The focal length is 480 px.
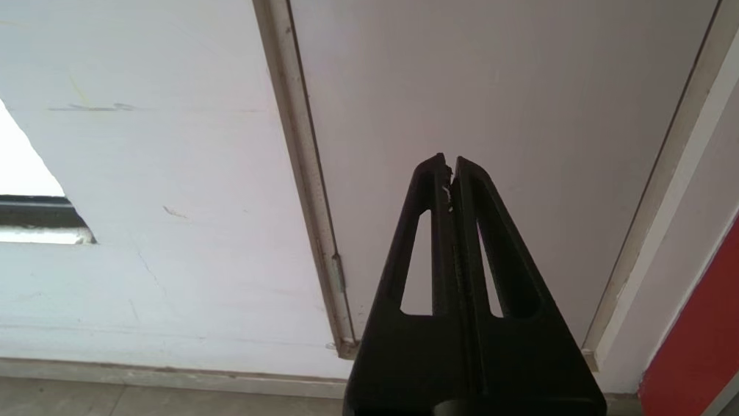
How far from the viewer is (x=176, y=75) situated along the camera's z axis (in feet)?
2.073

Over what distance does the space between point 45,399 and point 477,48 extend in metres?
1.319

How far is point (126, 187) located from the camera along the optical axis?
2.579 ft

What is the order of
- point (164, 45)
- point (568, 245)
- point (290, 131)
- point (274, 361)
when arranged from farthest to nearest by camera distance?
point (274, 361) > point (568, 245) > point (290, 131) > point (164, 45)

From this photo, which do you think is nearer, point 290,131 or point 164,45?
point 164,45

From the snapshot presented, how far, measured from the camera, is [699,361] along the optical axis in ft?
2.418

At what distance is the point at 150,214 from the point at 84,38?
306mm

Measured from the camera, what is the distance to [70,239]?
906 mm

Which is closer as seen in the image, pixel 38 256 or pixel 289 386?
pixel 38 256

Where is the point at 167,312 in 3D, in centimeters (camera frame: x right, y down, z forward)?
(-41.5, 21.3, 102.3)

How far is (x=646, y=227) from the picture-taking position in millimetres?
731

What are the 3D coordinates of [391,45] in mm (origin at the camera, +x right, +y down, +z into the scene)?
(29, -206, 595)

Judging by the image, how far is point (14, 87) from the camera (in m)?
0.680

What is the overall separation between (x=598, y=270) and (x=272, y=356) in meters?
0.717

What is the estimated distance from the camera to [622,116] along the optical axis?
0.611 meters

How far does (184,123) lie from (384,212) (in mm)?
329

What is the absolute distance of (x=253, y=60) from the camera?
602 mm

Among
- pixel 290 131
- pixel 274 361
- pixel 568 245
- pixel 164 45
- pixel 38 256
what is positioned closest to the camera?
pixel 164 45

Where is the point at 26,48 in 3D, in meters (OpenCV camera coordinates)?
(-0.439, -0.205, 0.636)

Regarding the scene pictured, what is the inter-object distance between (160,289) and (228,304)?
132mm

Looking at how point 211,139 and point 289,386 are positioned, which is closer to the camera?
point 211,139

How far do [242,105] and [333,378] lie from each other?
2.394 feet

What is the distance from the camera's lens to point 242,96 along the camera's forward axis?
2.104 ft
